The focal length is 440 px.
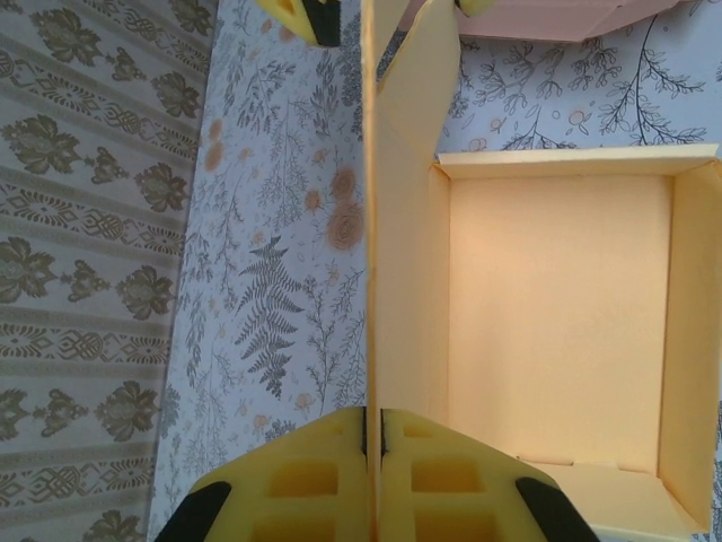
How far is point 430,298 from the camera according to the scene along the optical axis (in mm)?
172

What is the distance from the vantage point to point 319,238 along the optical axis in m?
0.40

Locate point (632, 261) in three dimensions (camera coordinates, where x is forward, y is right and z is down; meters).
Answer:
(0.200, 0.123, -0.005)

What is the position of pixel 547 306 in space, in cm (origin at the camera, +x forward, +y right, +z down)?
(21.4, 8.9, 1.7)

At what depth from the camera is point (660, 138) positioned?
0.24m

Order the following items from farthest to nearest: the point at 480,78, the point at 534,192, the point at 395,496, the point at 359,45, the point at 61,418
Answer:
the point at 61,418, the point at 359,45, the point at 480,78, the point at 534,192, the point at 395,496

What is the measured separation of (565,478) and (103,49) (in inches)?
25.82

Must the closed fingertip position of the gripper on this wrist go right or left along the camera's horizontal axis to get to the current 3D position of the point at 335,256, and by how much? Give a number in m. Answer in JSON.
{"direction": "left", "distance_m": 0.027}

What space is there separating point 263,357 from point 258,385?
2.6cm

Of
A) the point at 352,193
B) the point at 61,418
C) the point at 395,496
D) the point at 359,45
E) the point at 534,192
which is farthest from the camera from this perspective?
the point at 61,418

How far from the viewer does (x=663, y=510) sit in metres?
0.18

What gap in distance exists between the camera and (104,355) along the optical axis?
50.3cm

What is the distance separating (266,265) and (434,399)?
293 millimetres

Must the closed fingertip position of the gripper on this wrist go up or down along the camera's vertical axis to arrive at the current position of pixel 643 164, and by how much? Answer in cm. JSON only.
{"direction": "up", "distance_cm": 7.7}

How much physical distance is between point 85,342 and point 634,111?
0.56 m

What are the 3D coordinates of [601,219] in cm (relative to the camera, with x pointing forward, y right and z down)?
(20.3, 11.0, -2.4)

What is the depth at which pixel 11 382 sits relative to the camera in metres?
0.43

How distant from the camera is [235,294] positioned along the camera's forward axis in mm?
467

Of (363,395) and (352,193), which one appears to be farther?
(352,193)

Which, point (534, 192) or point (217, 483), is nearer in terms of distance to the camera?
point (217, 483)

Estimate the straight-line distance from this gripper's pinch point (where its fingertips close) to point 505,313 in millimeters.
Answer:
144

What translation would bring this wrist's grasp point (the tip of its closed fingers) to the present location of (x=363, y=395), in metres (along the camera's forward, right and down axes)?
(0.242, -0.003, 0.060)

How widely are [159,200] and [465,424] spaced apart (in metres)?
0.51

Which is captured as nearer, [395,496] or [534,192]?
[395,496]

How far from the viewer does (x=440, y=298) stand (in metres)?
0.20

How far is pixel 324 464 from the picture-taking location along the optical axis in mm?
70

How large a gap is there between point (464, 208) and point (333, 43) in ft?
0.35
